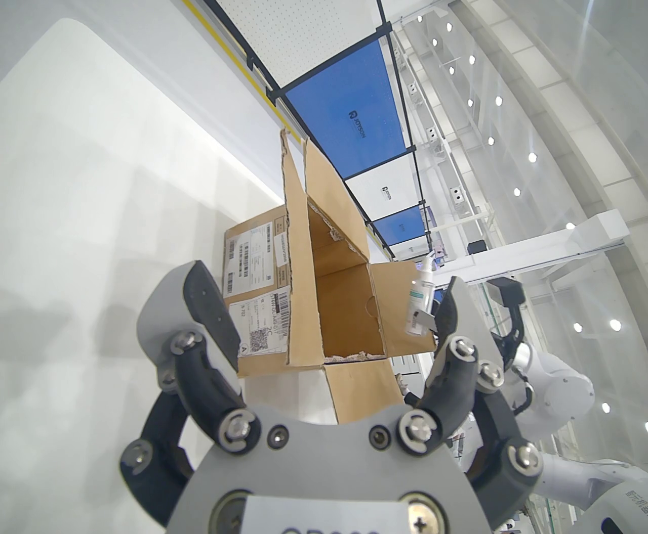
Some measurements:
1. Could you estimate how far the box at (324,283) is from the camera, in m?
The box at (324,283) sits about 0.651 m away.
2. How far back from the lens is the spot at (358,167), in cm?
About 309.2 cm.
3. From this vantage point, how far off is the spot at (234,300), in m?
Maybe 0.350 m.
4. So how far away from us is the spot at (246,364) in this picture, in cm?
Around 30.7 cm.
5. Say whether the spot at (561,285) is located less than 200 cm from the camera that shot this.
no
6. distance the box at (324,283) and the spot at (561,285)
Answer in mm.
Roughly 6851 mm.
